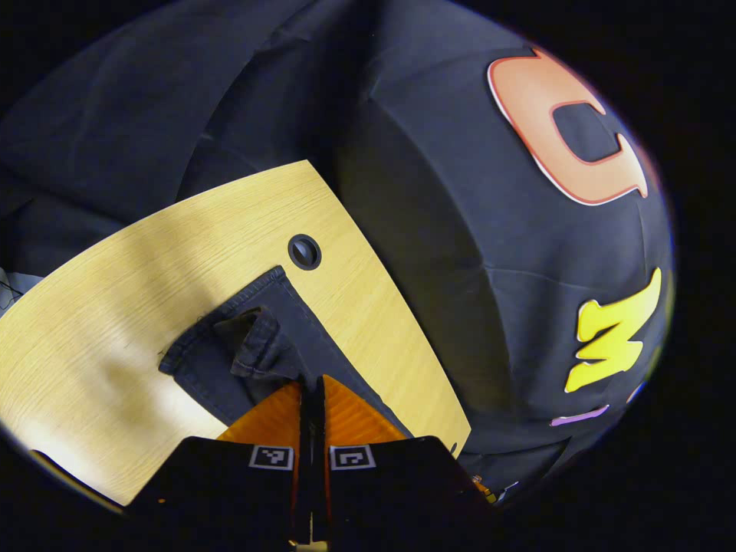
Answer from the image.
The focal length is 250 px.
[request] Is the black booth cloth at x=442, y=229 further back in the scene than the spot at pixel x=386, y=140?
A. No B. Yes
[reply] B
[request] So how far away from us is the spot at pixel x=363, y=377 in this picture?
A. 33.1cm B. 6.9cm C. 72.4cm D. 15.1cm
[reply] A
[request] What's the range from the camera to the spot at pixel x=167, y=380?
A. 13.8cm B. 9.4cm
[reply] A
[request] Would you say the spot at pixel x=478, y=294 lies more than 80cm from where the camera is?
A. Yes B. No
[reply] B
[request] What depth would a depth sensor at the camera report for the spot at pixel x=238, y=168?
A. 25.7cm B. 45.6cm
[reply] B
[request] What's the z-distance of the spot at pixel x=401, y=350 from the camera?
A. 42.5cm B. 93.9cm C. 63.2cm
[reply] A
[request] What is the distance between the camera and the spot at pixel x=271, y=154?
A. 108.8cm B. 176.2cm C. 41.5cm D. 67.2cm
[reply] C
[request] Straight-line distance, the spot at pixel x=271, y=154 to the black booth cloth at x=442, y=229?
A. 67.3cm B. 36.8cm C. 11.0cm D. 20.1cm
[reply] B
